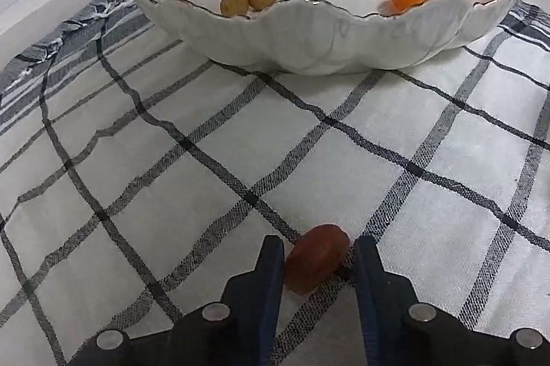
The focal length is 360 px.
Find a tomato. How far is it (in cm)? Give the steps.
Position in the image: (316, 264)
Edges: (299, 238), (329, 279)
Apparent size = √((329 − 299)² + (279 − 238)²) = 51 px
Actual size ≈ 1.9 cm
Distance from the camera = focal length × actual size / apparent size = 360 × 1.9 / 51 = 13.4 cm
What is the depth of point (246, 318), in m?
0.071
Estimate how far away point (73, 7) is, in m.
0.302
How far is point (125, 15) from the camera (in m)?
0.296
